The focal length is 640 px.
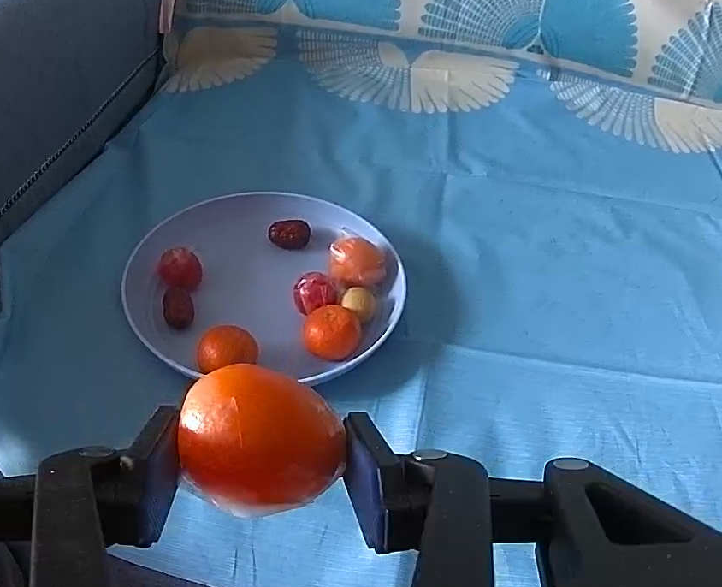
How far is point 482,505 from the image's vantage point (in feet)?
0.277

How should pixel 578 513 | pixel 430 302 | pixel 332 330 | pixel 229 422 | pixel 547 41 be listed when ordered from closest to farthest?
pixel 578 513 → pixel 229 422 → pixel 332 330 → pixel 430 302 → pixel 547 41

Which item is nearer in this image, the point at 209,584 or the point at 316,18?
the point at 209,584

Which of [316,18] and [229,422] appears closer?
[229,422]

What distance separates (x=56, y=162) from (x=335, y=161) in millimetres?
261

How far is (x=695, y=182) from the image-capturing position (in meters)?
0.605

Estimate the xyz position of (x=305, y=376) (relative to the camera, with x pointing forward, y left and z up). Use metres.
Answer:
(0.401, 0.034, -0.052)

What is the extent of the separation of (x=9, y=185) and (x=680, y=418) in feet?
1.768

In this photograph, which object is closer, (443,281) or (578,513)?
(578,513)

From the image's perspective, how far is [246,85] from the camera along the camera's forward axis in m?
0.708

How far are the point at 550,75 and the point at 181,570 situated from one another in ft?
2.208

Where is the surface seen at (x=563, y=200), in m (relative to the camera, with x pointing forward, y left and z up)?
(0.571, -0.189, 0.084)

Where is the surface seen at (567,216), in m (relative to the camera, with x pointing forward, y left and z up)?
(0.555, -0.188, 0.067)

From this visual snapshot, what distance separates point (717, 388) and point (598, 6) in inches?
19.35

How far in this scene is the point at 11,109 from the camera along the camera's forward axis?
0.462 m

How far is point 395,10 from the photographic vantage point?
72.0cm

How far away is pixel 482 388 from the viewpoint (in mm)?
411

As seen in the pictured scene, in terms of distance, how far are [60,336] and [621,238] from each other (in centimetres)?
46.5

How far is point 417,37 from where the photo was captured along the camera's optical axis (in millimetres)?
735

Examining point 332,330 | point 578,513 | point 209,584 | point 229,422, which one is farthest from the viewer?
point 332,330

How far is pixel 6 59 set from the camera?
467 mm

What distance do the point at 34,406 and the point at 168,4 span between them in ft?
1.787

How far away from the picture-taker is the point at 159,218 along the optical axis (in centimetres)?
51.6
